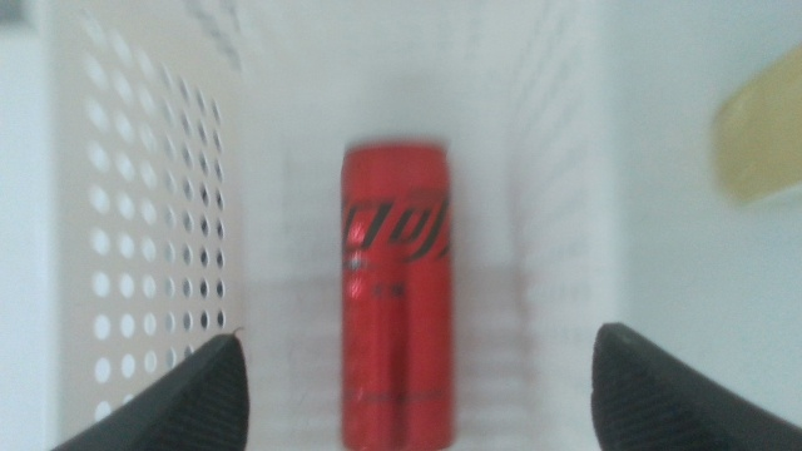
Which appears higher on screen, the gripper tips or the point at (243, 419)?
the gripper tips

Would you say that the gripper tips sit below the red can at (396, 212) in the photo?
yes

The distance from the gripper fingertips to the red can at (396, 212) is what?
~12.6 cm

